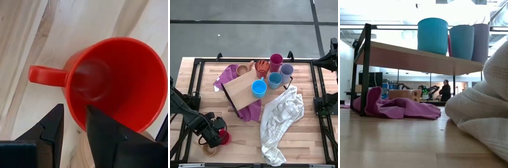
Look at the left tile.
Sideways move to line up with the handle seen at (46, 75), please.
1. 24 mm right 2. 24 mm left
2
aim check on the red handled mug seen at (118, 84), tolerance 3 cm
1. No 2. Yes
1
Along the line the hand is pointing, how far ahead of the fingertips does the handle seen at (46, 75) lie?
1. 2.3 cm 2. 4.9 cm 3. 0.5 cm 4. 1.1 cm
1
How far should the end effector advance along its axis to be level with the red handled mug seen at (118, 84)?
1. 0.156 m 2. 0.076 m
2
